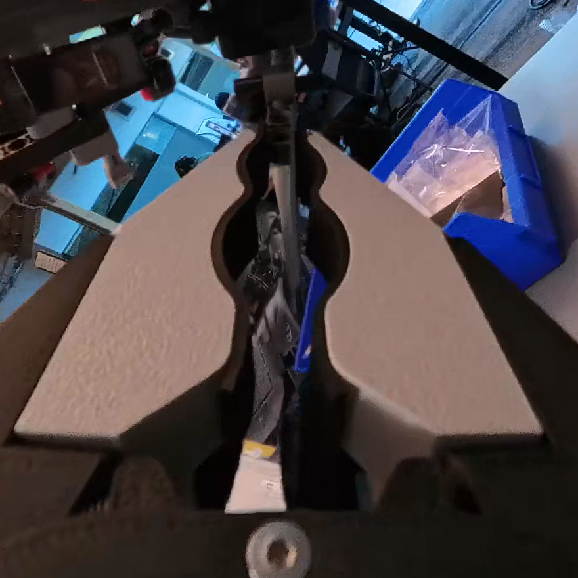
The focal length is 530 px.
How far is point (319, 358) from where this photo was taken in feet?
0.252

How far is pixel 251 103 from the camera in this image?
0.457ft

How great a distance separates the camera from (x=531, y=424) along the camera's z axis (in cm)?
6.9

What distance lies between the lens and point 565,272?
0.416m

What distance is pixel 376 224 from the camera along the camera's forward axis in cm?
9.7

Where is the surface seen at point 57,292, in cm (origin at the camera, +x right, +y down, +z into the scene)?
(-3.6, -0.1, 8.4)

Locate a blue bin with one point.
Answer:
(492, 172)

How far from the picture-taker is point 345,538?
5.6cm

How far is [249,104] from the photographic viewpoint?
139 mm

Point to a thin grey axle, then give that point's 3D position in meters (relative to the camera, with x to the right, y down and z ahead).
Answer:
(284,206), at (-0.001, -0.024, 0.144)

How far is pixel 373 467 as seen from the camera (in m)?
0.078

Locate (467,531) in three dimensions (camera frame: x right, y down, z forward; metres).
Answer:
(0.017, 0.022, 0.057)
